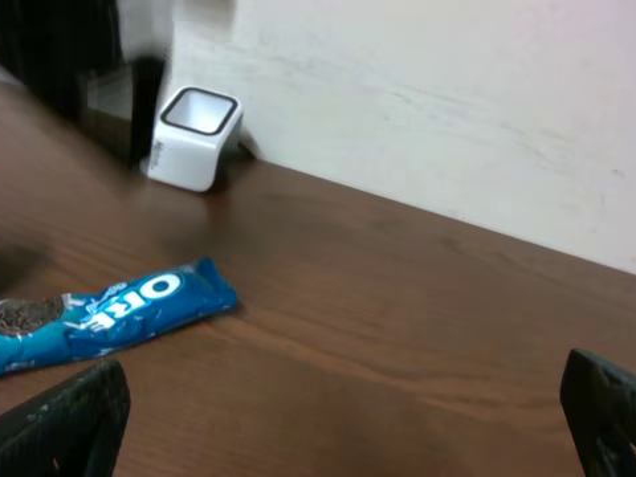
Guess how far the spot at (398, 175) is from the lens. 59.7 cm.
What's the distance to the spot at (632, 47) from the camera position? 46.9 cm.
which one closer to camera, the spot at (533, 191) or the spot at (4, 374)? The spot at (4, 374).
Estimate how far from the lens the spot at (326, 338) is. 35.0 cm.
